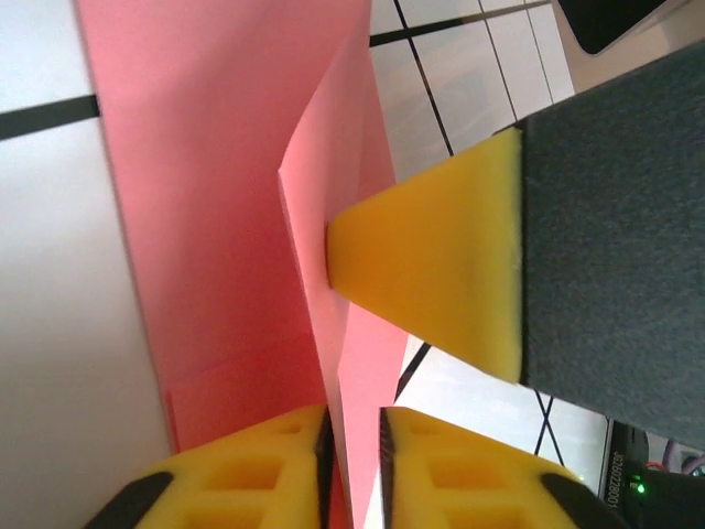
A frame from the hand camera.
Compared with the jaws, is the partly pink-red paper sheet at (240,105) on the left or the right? Left.
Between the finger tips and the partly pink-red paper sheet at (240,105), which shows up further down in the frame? The finger tips are further down in the frame.
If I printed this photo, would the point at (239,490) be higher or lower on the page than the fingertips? In the photo, the point at (239,490) appears lower than the fingertips.
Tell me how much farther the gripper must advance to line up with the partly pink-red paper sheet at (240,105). 4.2 centimeters in the pointing direction.
